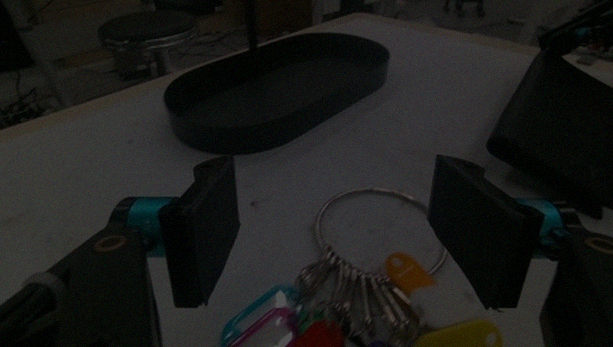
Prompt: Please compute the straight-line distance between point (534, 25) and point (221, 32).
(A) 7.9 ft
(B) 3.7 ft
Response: (A) 7.9 ft

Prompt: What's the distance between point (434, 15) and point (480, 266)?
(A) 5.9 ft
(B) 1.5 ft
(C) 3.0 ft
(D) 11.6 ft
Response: (D) 11.6 ft

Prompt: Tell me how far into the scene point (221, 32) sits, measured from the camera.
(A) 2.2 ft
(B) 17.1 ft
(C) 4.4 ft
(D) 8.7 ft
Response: (D) 8.7 ft

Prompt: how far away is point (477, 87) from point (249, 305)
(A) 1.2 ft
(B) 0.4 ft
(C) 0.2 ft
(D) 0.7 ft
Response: (A) 1.2 ft

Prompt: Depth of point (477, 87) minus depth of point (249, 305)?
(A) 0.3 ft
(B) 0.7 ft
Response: (B) 0.7 ft

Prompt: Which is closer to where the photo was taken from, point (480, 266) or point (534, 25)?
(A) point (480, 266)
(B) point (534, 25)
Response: (A) point (480, 266)

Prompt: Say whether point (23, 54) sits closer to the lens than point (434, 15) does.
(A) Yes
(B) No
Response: (A) Yes

